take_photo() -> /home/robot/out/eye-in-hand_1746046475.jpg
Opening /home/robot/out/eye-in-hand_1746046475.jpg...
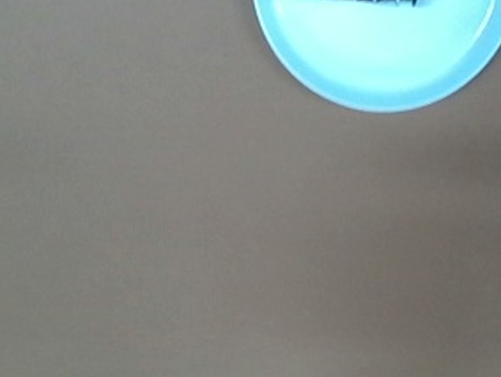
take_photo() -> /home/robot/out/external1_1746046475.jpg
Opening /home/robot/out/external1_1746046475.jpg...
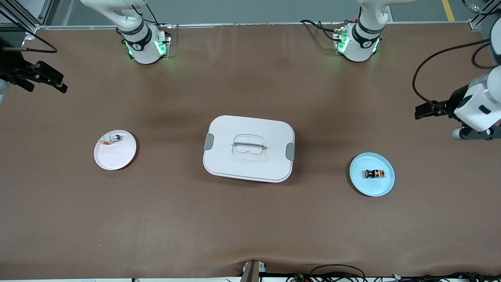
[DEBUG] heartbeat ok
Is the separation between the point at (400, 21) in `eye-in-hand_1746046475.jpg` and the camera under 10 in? No.
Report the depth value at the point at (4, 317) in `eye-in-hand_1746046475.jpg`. 24.9 in.
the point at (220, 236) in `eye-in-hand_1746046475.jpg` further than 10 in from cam Yes.
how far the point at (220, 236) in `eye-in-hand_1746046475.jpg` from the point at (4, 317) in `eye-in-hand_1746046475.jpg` 8.3 in.
